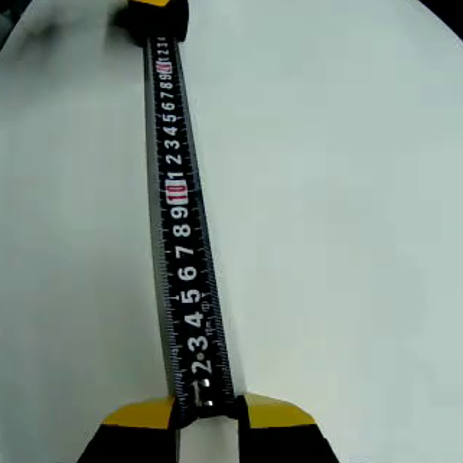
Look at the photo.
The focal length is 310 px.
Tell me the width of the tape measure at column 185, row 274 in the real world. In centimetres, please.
2.4 cm
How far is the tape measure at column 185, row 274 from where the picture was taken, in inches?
5.0 in
